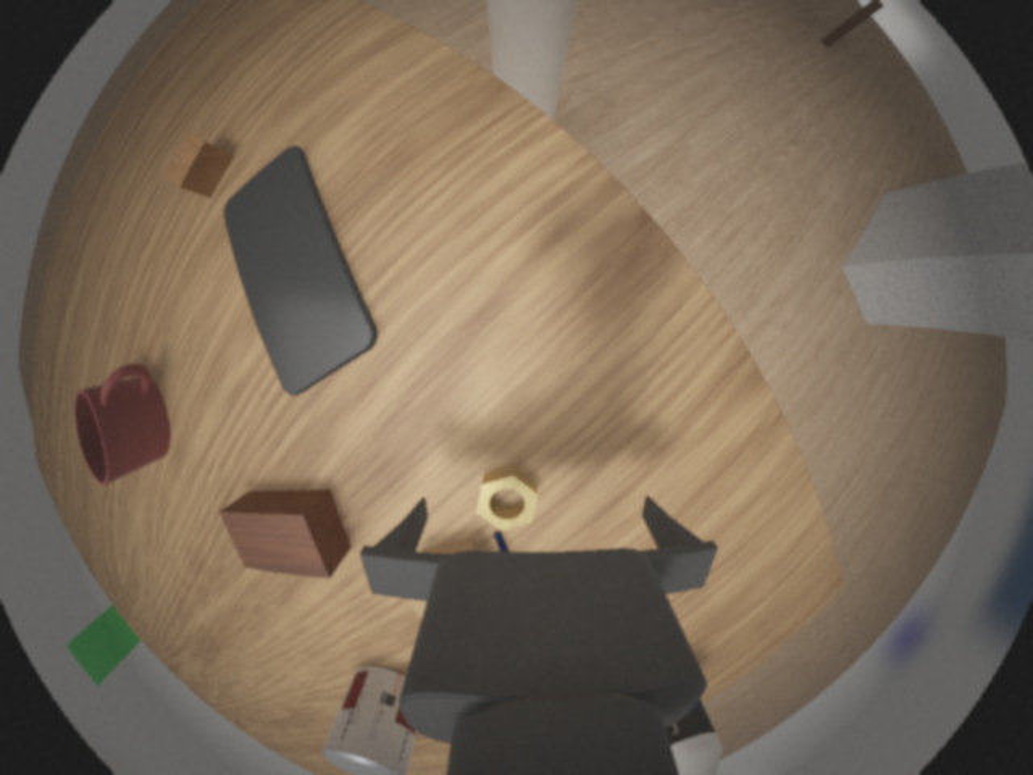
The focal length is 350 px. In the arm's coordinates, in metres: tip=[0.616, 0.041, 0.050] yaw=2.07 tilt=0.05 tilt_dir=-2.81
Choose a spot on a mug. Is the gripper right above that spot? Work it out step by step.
Mug: at (138, 423)
Going straight down, the gripper lands at: (532, 470)
Gap right in the image ≈ -0.320 m
Gap up in the image ≈ 0.023 m
Image right, in the arm's axes = (cos(yaw), sin(yaw)) = (cos(2.07), sin(2.07)) = (-0.479, 0.878)
Image up, in the arm's axes = (-sin(yaw), cos(yaw)) = (-0.878, -0.479)
Move = gap right × image right + gap up × image up = -0.320 × (-0.479, 0.878) + 0.023 × (-0.878, -0.479) = (0.133, -0.292) m
Goal = tip + move = (0.616, 0.041) + (0.133, -0.292) = (0.749, -0.251) m
Length of the move = √(0.133² + (-0.292)²) = 0.321 m
Lined up (within 0.02 m)? 0.321 ≥ 0.02, so no
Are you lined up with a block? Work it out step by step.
Block: at (288, 532)
Going straight down, the gripper lands at: (532, 470)
Gap right in the image ≈ -0.152 m
Gap up in the image ≈ -0.037 m
Image right, in the arm's axes = (cos(yaw), sin(yaw)) = (cos(2.07), sin(2.07)) = (-0.479, 0.878)
Image up, in the arm's axes = (-sin(yaw), cos(yaw)) = (-0.878, -0.479)
Move = gap right × image right + gap up × image up = -0.152 × (-0.479, 0.878) + (-0.037) × (-0.878, -0.479) = (0.105, -0.116) m
Goal = tip + move = (0.616, 0.041) + (0.105, -0.116) = (0.721, -0.075) m
Length of the move = √(0.105² + (-0.116)²) = 0.156 m
Lined up (within 0.02 m)? 0.156 ≥ 0.02, so no
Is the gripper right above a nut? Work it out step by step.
Nut: at (507, 512)
Going straight down, the gripper lands at: (532, 470)
Gap right in the image ≈ -0.015 m
Gap up in the image ≈ -0.025 m
Image right, in the arm's axes = (cos(yaw), sin(yaw)) = (cos(2.07), sin(2.07)) = (-0.479, 0.878)
Image up, in the arm's axes = (-sin(yaw), cos(yaw)) = (-0.878, -0.479)
Move = gap right × image right + gap up × image up = -0.015 × (-0.479, 0.878) + (-0.025) × (-0.878, -0.479) = (0.029, -0.001) m
Goal = tip + move = (0.616, 0.041) + (0.029, -0.001) = (0.645, 0.040) m
Length of the move = √(0.029² + (-0.001)²) = 0.029 m
Lined up (within 0.02 m)? 0.029 ≥ 0.02, so no
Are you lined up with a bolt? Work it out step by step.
Bolt: at (501, 541)
Going straight down, the gripper lands at: (532, 470)
Gap right in the image ≈ -0.019 m
Gap up in the image ≈ -0.048 m
Image right, in the arm's axes = (cos(yaw), sin(yaw)) = (cos(2.07), sin(2.07)) = (-0.479, 0.878)
Image up, in the arm's axes = (-sin(yaw), cos(yaw)) = (-0.878, -0.479)
Move = gap right × image right + gap up × image up = -0.019 × (-0.479, 0.878) + (-0.048) × (-0.878, -0.479) = (0.051, 0.006) m
Goal = tip + move = (0.616, 0.041) + (0.051, 0.006) = (0.667, 0.047) m
Length of the move = √(0.051² + 0.006²) = 0.051 m
Lined up (within 0.02 m)? 0.051 ≥ 0.02, so no
